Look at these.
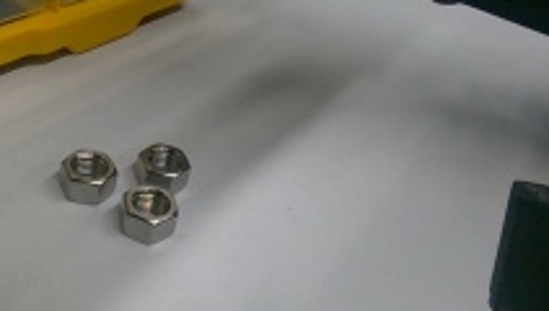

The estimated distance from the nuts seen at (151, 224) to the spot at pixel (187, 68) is 0.144 metres.
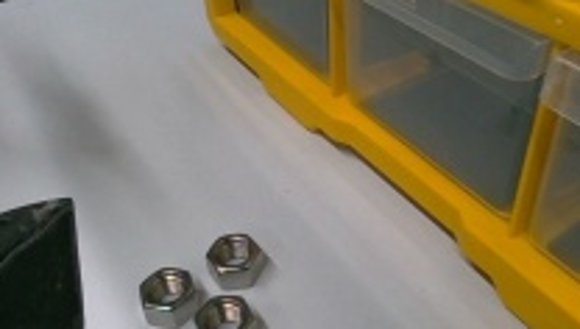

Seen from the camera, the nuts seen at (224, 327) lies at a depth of 0.234 metres.
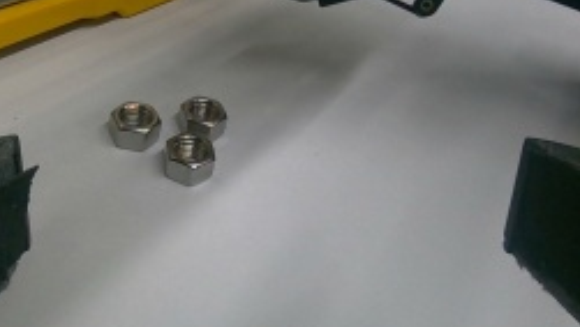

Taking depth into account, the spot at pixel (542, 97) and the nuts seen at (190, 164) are 0.274 metres apart.
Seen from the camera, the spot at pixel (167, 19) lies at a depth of 0.309 metres.
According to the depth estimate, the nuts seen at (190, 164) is 0.208 metres from the camera.
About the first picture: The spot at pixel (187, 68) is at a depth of 0.329 metres.
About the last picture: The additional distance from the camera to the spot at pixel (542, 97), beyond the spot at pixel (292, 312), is 0.182 metres.
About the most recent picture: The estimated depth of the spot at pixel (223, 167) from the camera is 0.231 metres.
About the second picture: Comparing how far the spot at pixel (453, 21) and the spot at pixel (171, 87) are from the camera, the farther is the spot at pixel (171, 87).
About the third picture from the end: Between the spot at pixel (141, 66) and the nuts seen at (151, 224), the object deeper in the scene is the spot at pixel (141, 66).
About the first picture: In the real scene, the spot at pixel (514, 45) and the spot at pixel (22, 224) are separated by 0.448 metres, point to point.
